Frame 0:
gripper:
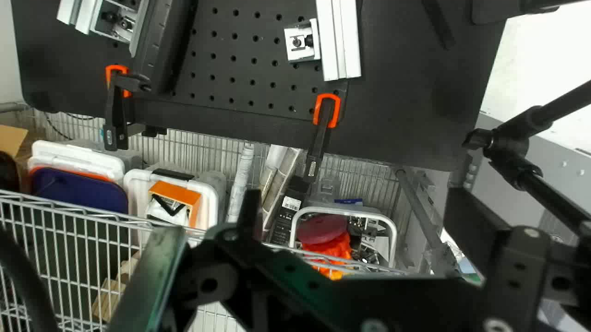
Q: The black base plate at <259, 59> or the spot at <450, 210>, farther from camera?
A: The black base plate at <259, 59>
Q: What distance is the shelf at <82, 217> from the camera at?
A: About 567 mm
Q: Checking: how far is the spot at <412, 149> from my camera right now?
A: About 425 mm
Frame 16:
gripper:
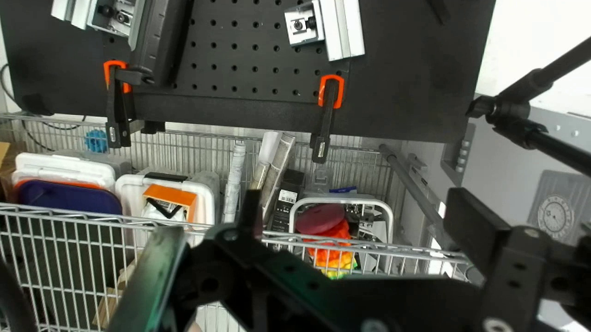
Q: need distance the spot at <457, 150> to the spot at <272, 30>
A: About 524 mm
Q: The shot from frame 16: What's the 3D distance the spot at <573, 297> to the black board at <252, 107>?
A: About 380 mm
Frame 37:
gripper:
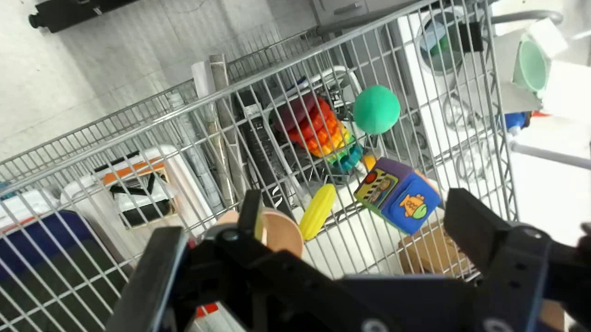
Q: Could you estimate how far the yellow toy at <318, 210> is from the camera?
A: About 495 mm
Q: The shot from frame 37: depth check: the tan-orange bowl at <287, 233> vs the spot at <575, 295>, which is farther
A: The tan-orange bowl at <287, 233>
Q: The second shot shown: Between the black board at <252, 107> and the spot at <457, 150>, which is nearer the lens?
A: The black board at <252, 107>
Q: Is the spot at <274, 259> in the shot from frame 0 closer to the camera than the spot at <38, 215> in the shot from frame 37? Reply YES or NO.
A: YES
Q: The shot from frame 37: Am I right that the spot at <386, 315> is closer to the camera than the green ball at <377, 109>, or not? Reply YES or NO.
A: YES
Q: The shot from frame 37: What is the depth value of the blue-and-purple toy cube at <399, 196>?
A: About 481 mm
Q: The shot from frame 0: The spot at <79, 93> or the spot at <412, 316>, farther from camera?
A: The spot at <79, 93>
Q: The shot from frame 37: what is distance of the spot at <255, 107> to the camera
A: About 921 mm
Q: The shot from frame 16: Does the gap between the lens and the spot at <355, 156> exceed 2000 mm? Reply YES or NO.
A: NO
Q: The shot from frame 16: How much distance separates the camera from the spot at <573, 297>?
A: About 113 mm
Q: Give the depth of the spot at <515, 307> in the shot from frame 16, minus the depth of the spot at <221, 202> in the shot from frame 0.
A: -998 mm
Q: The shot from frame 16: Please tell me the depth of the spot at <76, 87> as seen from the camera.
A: About 447 mm
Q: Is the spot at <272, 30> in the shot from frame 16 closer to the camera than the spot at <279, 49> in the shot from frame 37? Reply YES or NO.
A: YES
